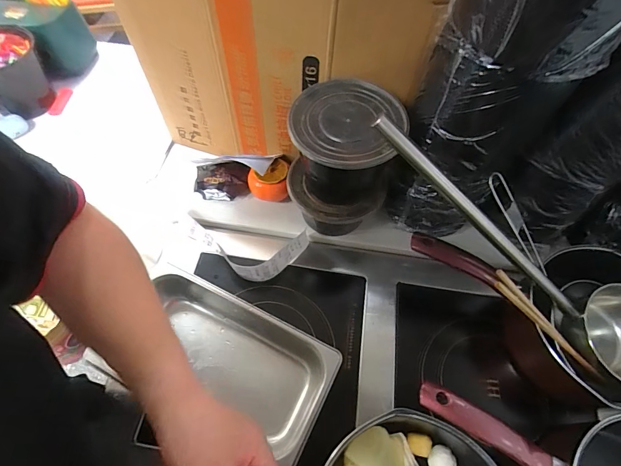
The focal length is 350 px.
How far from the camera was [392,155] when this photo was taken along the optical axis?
47.0 centimetres

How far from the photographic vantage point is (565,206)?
0.549 m

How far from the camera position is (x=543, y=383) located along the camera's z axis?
22.97 inches

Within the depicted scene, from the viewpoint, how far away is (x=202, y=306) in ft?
1.943

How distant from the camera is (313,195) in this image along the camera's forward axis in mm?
596

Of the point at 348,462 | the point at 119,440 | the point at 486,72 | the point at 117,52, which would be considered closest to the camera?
the point at 486,72

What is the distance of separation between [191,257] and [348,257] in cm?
31.0

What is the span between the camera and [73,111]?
45.77 inches

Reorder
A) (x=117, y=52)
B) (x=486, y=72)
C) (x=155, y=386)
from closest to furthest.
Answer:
(x=155, y=386) → (x=486, y=72) → (x=117, y=52)

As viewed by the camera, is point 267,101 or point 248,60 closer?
point 248,60

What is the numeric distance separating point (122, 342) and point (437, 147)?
44.3cm

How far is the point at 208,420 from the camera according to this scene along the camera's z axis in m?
0.294

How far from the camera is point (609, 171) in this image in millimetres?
488

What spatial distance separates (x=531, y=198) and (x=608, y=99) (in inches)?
6.77

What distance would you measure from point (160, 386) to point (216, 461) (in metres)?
0.076

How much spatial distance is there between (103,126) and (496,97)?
48.27 inches

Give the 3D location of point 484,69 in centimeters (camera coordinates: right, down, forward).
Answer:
(19.1, -17.9, 38.8)

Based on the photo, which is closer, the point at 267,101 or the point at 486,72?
the point at 486,72

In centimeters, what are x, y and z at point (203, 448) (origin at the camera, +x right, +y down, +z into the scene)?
(-8.5, 17.1, 28.1)

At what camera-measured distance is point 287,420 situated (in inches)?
20.09

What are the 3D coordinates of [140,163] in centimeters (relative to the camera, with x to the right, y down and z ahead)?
(-61.7, -25.3, 128.6)

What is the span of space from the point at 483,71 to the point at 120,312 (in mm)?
445

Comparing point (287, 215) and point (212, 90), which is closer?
point (212, 90)
